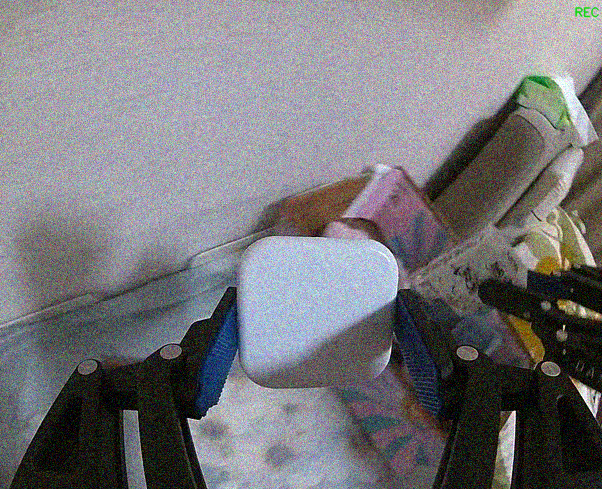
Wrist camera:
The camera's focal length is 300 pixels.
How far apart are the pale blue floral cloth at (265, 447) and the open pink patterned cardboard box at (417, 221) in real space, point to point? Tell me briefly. Roughly 33.0 centimetres.
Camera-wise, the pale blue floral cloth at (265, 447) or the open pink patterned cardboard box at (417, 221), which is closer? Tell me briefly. Looks like the pale blue floral cloth.
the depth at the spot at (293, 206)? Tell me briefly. The camera is 30.3 centimetres from the spot at (293, 206).
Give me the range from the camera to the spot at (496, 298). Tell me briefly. About 18.9 centimetres.
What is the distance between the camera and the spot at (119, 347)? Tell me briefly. About 27.3 centimetres.
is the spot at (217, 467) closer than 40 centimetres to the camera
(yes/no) Yes
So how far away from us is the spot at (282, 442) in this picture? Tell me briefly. 28.2 centimetres.
